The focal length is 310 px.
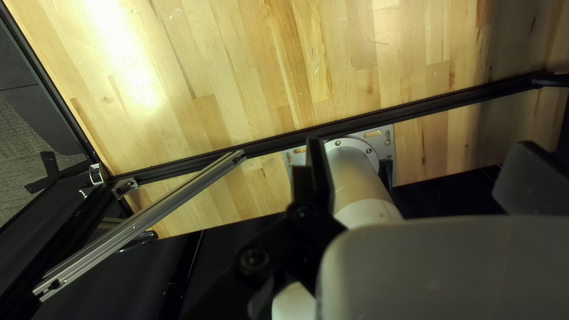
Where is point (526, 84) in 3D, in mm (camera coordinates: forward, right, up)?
(477, 372, 113)

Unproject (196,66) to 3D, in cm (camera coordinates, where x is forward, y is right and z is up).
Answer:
(45.3, -12.4, 13.2)

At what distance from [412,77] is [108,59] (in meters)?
0.44

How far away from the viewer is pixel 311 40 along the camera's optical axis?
44.2 centimetres

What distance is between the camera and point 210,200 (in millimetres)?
570

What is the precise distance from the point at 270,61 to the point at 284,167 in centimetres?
18.0

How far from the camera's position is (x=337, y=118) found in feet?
1.65

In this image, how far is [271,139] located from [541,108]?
437 mm

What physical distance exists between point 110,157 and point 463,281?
556mm

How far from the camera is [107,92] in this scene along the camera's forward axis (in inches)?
18.32

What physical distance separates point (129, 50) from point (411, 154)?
46.8 cm

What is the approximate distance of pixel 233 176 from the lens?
0.55 metres

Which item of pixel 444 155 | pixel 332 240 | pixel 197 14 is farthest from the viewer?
pixel 444 155

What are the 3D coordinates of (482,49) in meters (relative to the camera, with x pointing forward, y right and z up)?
(0.459, 0.293, 0.159)

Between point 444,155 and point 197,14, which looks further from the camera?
point 444,155

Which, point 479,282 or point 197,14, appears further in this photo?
point 197,14

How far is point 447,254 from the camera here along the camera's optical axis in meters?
0.07

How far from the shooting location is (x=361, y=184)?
407 millimetres

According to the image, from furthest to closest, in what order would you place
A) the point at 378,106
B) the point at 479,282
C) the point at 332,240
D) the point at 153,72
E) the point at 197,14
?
1. the point at 378,106
2. the point at 153,72
3. the point at 197,14
4. the point at 332,240
5. the point at 479,282

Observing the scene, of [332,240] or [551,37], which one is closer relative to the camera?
[332,240]

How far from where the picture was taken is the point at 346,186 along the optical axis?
415 millimetres

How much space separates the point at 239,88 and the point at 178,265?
59.8 centimetres

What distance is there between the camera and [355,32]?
0.44 m
